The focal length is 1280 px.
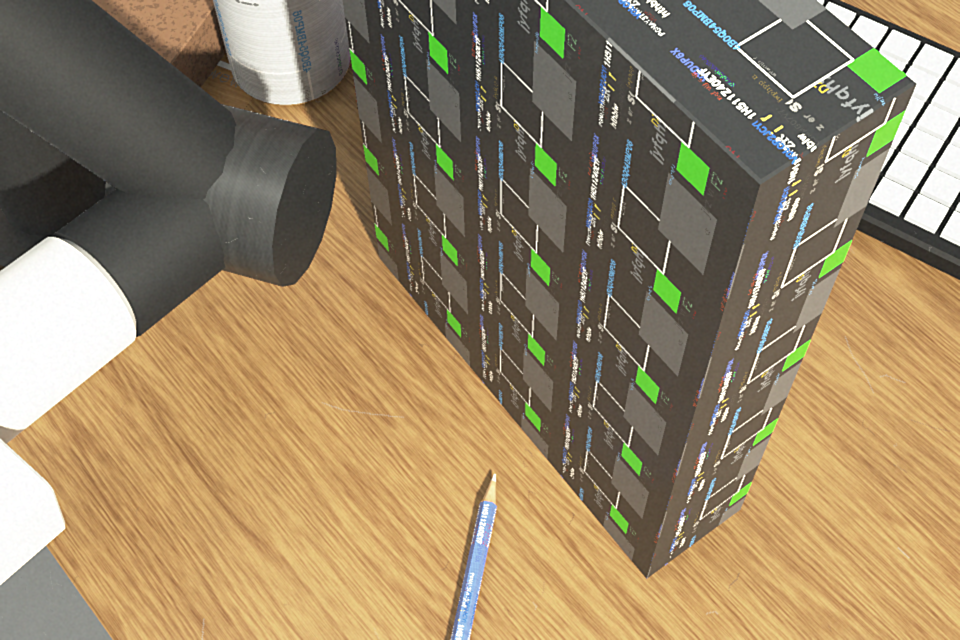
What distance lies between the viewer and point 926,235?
63.1cm

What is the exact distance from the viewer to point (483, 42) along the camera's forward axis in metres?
0.41

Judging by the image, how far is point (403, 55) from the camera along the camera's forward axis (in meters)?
0.47

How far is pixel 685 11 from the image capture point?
1.126ft

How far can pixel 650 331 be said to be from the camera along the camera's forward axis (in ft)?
1.36

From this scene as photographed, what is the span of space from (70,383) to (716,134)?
274 millimetres

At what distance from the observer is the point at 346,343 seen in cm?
61.9

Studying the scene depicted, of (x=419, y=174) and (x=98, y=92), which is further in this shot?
(x=419, y=174)

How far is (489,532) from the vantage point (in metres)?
0.56

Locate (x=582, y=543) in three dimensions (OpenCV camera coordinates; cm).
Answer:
(4.5, 9.9, 56.5)

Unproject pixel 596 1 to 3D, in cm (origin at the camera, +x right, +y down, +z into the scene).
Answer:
(3.1, -8.6, 34.5)

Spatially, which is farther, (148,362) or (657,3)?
(148,362)

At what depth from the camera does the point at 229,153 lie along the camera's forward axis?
19.82 inches

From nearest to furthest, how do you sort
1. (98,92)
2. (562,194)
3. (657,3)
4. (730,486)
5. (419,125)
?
1. (657,3)
2. (562,194)
3. (98,92)
4. (419,125)
5. (730,486)

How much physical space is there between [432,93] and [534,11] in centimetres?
10.5

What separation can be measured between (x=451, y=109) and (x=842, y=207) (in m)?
0.15

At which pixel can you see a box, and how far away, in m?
[625, 221], 0.387 m

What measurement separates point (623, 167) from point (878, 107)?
7.5 cm
